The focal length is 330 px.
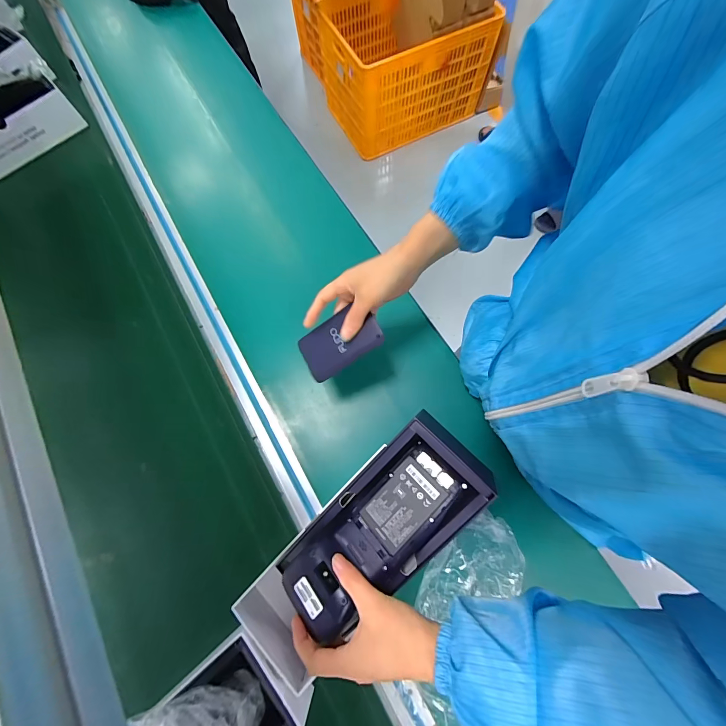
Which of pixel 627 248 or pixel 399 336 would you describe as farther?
pixel 399 336

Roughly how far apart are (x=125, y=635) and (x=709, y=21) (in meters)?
0.773

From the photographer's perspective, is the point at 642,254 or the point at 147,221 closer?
the point at 642,254

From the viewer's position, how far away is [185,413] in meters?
0.534

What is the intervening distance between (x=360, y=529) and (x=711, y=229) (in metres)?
0.370

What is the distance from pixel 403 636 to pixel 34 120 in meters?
1.057

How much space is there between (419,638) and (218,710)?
0.901ft

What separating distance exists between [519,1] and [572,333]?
4.895 feet

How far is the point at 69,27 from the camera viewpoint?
85.6 cm

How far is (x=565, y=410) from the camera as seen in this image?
0.214 m

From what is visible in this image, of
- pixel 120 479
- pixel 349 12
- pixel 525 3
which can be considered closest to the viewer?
pixel 120 479

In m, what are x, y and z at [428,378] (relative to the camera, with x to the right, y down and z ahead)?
(0.111, 0.026, 0.558)

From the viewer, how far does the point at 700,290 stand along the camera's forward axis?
149 millimetres

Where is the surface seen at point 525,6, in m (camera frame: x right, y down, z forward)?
(0.536, -1.178, 1.083)

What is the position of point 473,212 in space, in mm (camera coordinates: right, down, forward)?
(115, -156, 340)

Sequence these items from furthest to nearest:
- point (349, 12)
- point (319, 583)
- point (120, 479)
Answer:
point (349, 12) > point (120, 479) > point (319, 583)

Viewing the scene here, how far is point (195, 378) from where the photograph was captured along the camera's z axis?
0.545m

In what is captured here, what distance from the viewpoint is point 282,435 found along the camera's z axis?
0.520 metres

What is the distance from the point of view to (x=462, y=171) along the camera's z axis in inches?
13.42

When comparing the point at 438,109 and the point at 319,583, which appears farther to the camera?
the point at 438,109

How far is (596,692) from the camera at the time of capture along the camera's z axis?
22.3 cm

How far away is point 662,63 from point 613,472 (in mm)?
207

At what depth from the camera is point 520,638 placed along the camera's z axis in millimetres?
258
